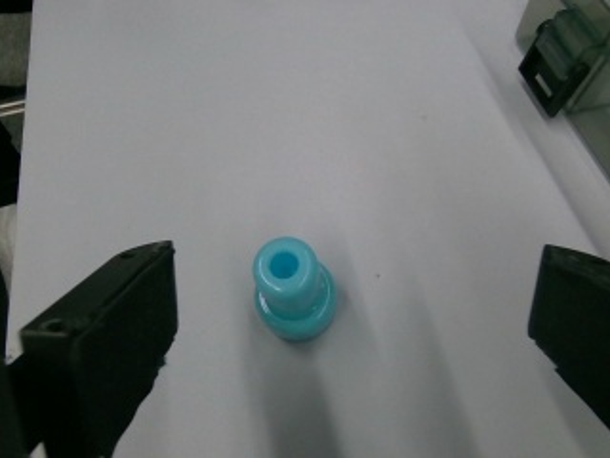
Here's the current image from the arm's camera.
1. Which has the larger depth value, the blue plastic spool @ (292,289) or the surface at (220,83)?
The surface at (220,83) is the farther one.
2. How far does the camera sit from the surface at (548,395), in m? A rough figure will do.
Roughly 0.12m from the viewpoint.
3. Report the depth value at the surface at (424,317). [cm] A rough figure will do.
The depth is 14cm.
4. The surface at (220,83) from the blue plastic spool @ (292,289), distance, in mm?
I'd say 123mm.
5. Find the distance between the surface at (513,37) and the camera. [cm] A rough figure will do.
Close to 19cm.
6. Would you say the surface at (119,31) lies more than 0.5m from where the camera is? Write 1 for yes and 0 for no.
0
